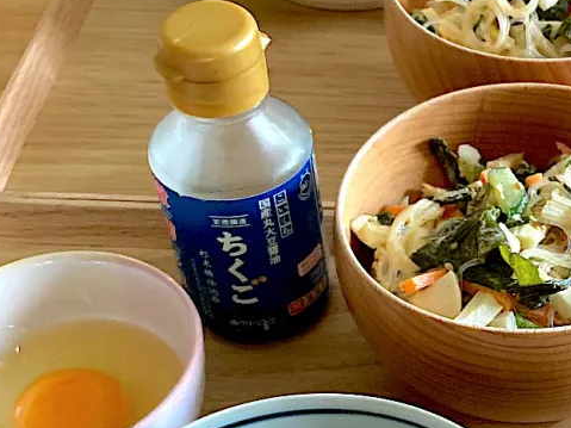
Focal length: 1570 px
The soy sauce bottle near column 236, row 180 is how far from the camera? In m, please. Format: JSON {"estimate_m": 0.455}
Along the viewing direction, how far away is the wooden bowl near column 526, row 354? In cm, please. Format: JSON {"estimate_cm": 42.9}
